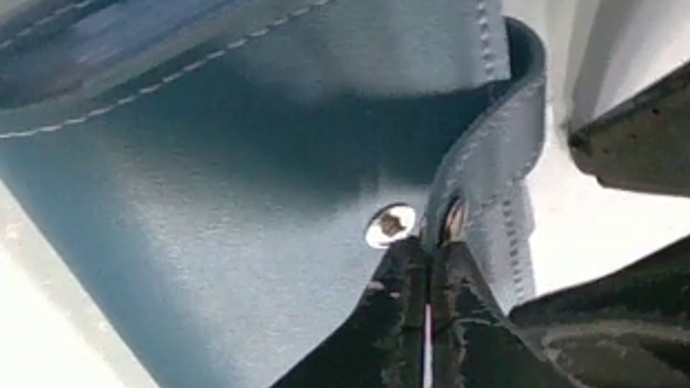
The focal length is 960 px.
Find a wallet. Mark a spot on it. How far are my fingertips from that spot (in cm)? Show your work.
Where the fingertips would meet: at (431, 266), depth ≈ 14.9 cm
Wallet: at (256, 107), depth ≈ 13.2 cm
Forward = object depth - fingertip depth = 13.2 - 14.9 = -1.7 cm
Right of the fingertips ≈ -2.4 cm
Down from the fingertips ≈ -2.4 cm
Straight-line distance = sqrt(forward^2 + right^2 + down^2) = sqrt((-1.7)^2 + (-2.4)^2 + (-2.4)^2) = 3.8 cm
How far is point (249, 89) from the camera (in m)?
0.130
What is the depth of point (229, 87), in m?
0.128
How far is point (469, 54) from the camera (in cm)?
14.5
